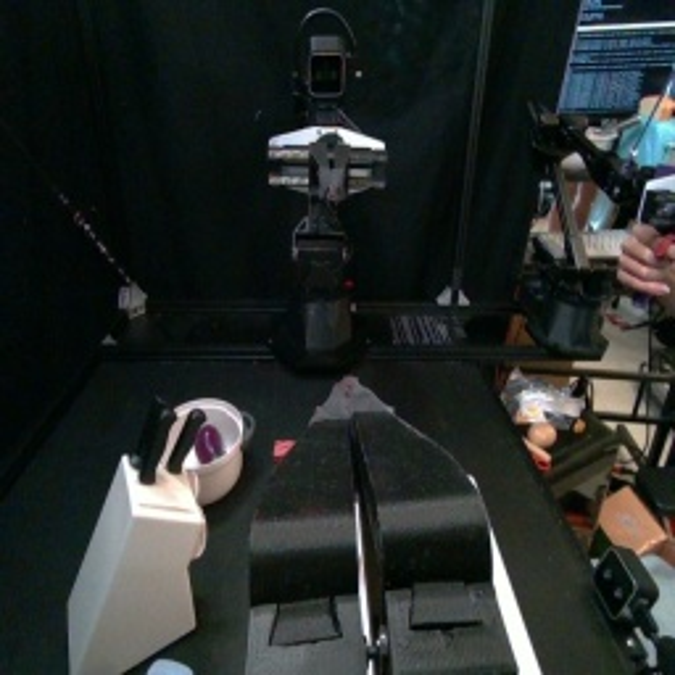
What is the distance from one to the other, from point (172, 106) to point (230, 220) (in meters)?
0.182

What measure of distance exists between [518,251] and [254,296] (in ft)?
1.852

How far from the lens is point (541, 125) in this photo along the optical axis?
726 mm

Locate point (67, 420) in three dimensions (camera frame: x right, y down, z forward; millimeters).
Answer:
(-398, 88, 600)

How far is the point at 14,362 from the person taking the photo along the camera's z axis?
0.546m

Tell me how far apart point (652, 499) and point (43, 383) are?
130.4 centimetres

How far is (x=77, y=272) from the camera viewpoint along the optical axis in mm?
680

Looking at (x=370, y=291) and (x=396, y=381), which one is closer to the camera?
(x=396, y=381)

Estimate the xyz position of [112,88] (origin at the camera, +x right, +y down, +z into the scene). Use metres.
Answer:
(-0.407, -0.340, 0.735)

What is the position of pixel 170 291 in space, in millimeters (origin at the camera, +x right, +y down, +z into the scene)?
(-356, -78, 870)

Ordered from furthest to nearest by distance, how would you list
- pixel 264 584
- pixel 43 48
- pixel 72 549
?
pixel 43 48 → pixel 72 549 → pixel 264 584

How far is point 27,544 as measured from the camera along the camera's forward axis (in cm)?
44.8

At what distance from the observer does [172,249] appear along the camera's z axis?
0.840m

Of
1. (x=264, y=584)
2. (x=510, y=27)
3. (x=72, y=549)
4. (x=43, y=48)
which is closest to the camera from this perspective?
(x=264, y=584)

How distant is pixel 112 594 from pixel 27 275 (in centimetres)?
41.5

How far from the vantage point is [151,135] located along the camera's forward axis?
2.510 ft

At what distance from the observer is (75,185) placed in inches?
26.67

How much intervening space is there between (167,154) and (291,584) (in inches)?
32.69

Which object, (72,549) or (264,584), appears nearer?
(264,584)

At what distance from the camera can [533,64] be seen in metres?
0.762

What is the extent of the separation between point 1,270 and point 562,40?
0.936 metres

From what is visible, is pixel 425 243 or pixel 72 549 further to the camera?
pixel 425 243

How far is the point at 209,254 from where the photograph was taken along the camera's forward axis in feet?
2.782
